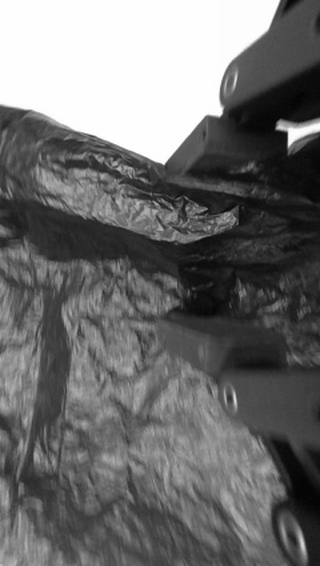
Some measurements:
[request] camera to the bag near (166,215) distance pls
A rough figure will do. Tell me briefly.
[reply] About 9 centimetres from the camera.
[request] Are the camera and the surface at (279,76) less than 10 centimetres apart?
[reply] Yes.
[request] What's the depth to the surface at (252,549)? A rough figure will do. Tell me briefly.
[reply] Somewhere near 10 centimetres.
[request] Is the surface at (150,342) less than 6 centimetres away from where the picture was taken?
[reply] No.
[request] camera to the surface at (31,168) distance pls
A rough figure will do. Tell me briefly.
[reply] Roughly 10 centimetres.
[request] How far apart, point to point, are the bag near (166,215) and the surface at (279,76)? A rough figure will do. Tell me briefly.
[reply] I get 5 centimetres.
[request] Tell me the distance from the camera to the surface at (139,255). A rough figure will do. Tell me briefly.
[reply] That's 11 centimetres.
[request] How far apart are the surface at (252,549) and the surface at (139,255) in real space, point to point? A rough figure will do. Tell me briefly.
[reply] About 11 centimetres apart.
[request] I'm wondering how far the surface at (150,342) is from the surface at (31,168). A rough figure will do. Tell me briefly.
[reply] 8 centimetres or so.
